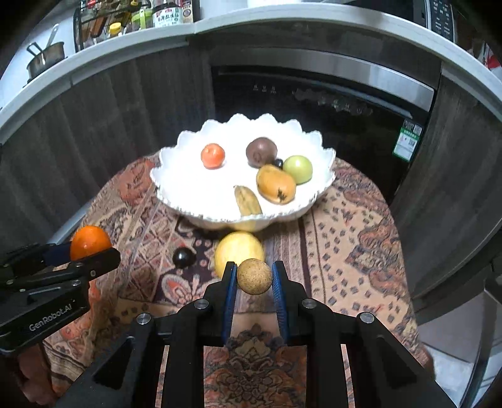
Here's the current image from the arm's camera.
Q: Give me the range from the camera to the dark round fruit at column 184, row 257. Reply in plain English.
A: The depth is 222 mm.
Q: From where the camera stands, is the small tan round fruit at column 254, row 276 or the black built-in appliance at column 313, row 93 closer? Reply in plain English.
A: The nearer one is the small tan round fruit.
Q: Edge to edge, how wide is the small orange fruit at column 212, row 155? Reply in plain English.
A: I'd put it at 45 mm.
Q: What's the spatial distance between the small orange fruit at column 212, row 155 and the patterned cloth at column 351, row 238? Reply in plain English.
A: I'd say 266 mm.
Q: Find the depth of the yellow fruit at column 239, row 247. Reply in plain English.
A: Roughly 194 mm from the viewpoint.
